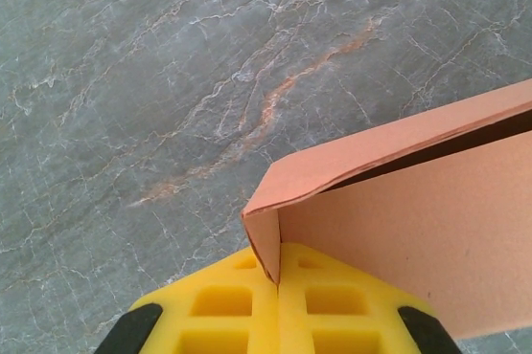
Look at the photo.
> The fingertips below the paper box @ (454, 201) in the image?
Yes.
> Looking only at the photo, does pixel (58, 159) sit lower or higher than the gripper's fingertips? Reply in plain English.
In the photo, pixel (58, 159) appears higher than the gripper's fingertips.
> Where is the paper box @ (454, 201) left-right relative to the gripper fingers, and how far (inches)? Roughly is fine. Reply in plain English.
The lateral offset of the paper box @ (454, 201) from the gripper fingertips is 2 inches right.
